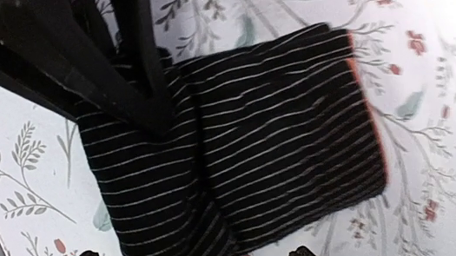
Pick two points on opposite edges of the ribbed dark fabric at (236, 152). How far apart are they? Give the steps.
Actual span ≈ 8.9 cm
Opposite edges: (204, 56), (267, 242)
Span in pixels = √((267 - 204)² + (242 - 56)²) = 196 px
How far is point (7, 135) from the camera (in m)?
0.142
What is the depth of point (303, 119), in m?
0.125
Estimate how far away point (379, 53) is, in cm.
14.4
